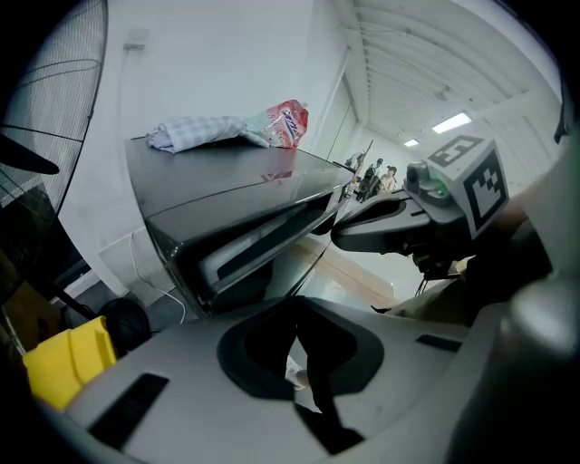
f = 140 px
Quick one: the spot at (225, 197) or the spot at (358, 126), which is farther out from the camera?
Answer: the spot at (358, 126)
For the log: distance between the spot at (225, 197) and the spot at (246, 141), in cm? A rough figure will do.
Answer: 30 centimetres
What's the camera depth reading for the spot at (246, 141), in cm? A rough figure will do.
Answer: 31 centimetres
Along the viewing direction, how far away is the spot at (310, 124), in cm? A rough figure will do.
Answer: 143 centimetres
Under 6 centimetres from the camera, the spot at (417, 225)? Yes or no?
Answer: no
